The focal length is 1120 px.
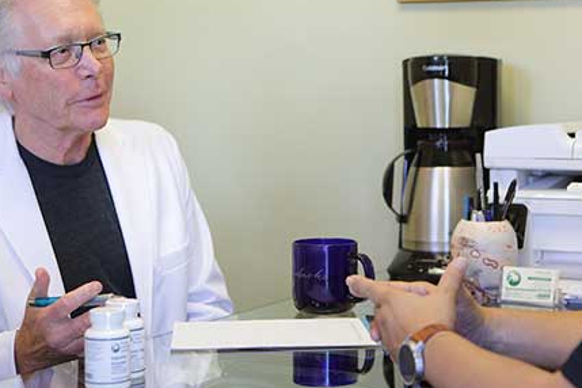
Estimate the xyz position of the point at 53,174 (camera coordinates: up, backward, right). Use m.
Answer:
(0.04, -2.15, -0.45)

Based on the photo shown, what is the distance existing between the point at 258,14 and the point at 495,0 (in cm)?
65

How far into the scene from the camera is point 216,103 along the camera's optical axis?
10.1ft

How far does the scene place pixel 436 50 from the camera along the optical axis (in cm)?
280

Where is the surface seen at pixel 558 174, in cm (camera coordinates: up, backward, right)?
(4, -239, 58)

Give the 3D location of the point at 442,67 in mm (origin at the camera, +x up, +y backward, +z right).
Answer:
(292, -2558, 349)

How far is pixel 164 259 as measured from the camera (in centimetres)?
220

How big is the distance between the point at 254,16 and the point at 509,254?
132 centimetres

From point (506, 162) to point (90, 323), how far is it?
1.05 metres

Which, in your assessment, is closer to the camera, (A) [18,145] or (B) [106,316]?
(B) [106,316]

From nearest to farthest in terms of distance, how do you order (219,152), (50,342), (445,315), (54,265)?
(445,315), (50,342), (54,265), (219,152)

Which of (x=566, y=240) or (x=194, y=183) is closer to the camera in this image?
(x=566, y=240)

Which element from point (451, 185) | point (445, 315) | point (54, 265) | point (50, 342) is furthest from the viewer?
point (451, 185)

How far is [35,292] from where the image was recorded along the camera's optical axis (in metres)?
1.70

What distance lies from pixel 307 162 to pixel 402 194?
0.37m

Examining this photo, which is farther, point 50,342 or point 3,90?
point 3,90

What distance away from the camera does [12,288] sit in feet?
6.54

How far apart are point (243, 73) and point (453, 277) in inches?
67.8

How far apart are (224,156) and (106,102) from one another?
0.97 metres

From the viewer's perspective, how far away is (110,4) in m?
3.17

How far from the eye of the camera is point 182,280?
2212mm

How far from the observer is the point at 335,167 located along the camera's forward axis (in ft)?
9.64

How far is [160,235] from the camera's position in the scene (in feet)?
7.29
